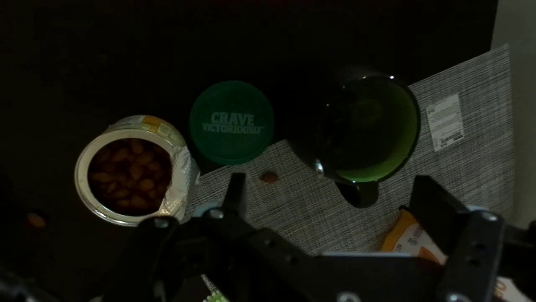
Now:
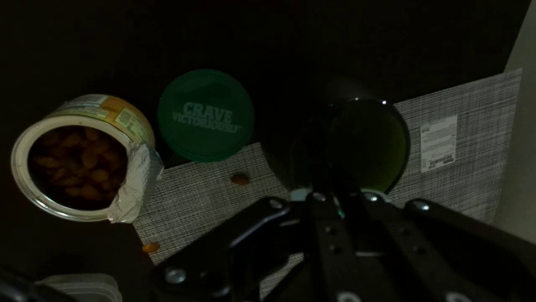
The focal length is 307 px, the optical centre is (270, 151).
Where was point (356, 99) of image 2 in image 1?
[364, 77]
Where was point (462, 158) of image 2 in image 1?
[470, 133]
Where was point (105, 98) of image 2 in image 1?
[144, 117]
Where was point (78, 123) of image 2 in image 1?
[127, 135]
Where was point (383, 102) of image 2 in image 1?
[391, 77]
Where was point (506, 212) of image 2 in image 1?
[524, 182]
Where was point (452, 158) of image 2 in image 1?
[461, 135]
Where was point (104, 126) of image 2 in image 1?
[149, 135]
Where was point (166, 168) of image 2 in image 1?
[201, 175]
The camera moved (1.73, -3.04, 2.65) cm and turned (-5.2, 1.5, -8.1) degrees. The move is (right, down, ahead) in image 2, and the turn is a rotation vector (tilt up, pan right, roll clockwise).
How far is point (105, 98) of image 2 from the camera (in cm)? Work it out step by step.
Match in image 1: (144, 117)
Lens distortion: small
Corrected for the turn = (144, 117) rotated by (5.2, -1.5, 8.1) degrees = (141, 69)
Shift in x = 141 - 105 = 36 px
Pixels from centre = 141 - 270 = -129 px
Depth = (focal length × move right - pixels from centre × move ahead) / shift = (307 × 1.73 - (-129) × 2.65) / 36 = (531.11 - (-341.85)) / 36 = 872.96 / 36 = 24.2 cm
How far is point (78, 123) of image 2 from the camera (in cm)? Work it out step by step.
Match in image 1: (127, 135)
Lens distortion: small
Corrected for the turn = (127, 135) rotated by (5.2, -1.5, 8.1) degrees = (121, 85)
Shift in x = 121 - 78 = 43 px
Pixels from centre = 121 - 270 = -149 px
Depth = (focal length × move right - pixels from centre × move ahead) / shift = (307 × 1.73 - (-149) × 2.65) / 43 = (531.11 - (-394.85)) / 43 = 925.96 / 43 = 21.5 cm
